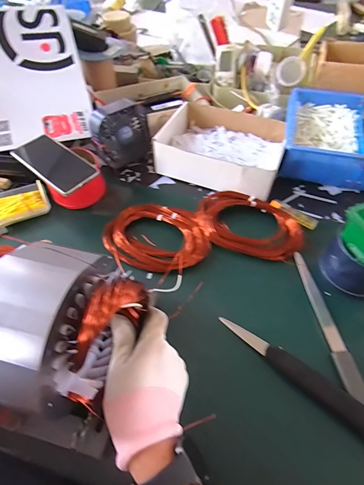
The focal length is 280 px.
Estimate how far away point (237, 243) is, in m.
0.481
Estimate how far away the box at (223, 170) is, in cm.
59.8
